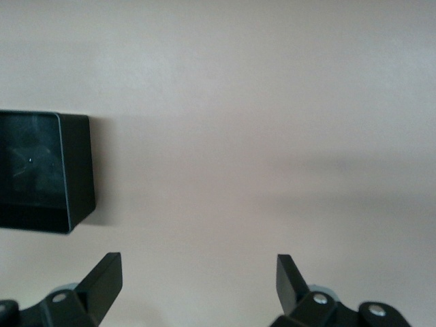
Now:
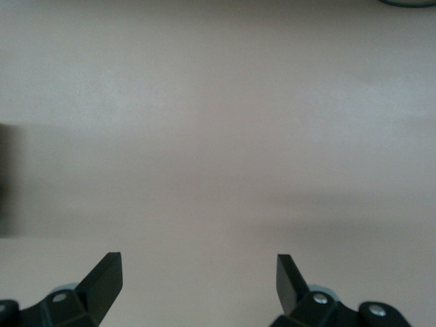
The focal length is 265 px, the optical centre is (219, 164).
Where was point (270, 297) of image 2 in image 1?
[370, 285]
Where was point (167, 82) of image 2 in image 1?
[258, 58]
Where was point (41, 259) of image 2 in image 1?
[137, 244]
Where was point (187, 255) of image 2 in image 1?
[281, 242]
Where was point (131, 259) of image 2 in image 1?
[223, 245]
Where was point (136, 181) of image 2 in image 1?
[227, 167]
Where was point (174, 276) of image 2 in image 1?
[266, 262]
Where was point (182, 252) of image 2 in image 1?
[275, 238]
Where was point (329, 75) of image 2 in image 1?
out of view
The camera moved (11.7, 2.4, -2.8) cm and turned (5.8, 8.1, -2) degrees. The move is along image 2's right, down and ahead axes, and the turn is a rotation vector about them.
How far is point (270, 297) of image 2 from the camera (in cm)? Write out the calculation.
In image 1: (370, 285)
Lens distortion: small
Corrected for the turn = (370, 285) rotated by (-5.8, -8.1, 2) degrees = (326, 314)
Disparity in x = 326 - 270 = 56 px
Pixels from centre = 326 - 219 = 107 px
Depth = (focal length × move right - pixels from centre × move ahead) / disparity = (265 × 11.7 - 107 × (-2.8)) / 56 = (3100.5 - (-299.6)) / 56 = 3400.1 / 56 = 60.7 cm
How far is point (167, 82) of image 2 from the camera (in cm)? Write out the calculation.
In image 1: (258, 58)
Lens distortion: small
Corrected for the turn = (258, 58) rotated by (-5.8, -8.1, 2) degrees = (223, 90)
Disparity in x = 223 - 167 = 56 px
Pixels from centre = 223 - 219 = 4 px
Depth = (focal length × move right - pixels from centre × move ahead) / disparity = (265 × 11.7 - 4 × (-2.8)) / 56 = (3100.5 - (-11.2)) / 56 = 3111.7 / 56 = 55.6 cm
